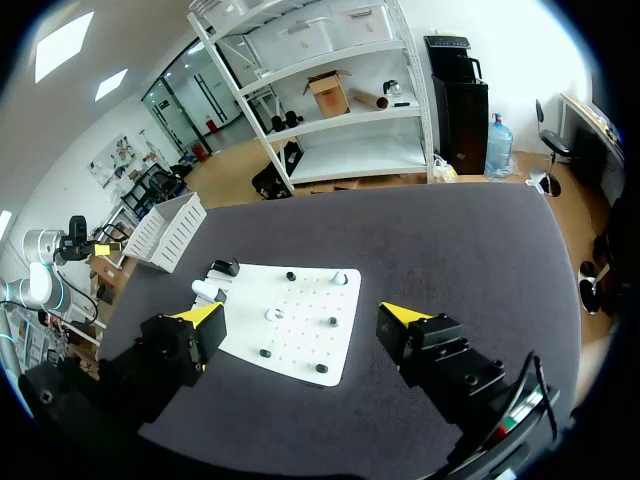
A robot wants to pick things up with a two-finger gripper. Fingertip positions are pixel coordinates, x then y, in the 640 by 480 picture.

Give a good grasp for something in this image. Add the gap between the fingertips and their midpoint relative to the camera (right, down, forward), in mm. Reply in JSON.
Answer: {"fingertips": [[212, 274], [247, 266]], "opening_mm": 87, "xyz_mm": [-146, 70, 370]}

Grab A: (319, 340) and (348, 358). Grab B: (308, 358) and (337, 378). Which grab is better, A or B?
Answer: B

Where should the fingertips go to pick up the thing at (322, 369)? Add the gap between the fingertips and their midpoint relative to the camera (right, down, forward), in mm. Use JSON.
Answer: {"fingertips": [[316, 380], [329, 357]], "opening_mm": 33, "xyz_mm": [17, 160, 212]}

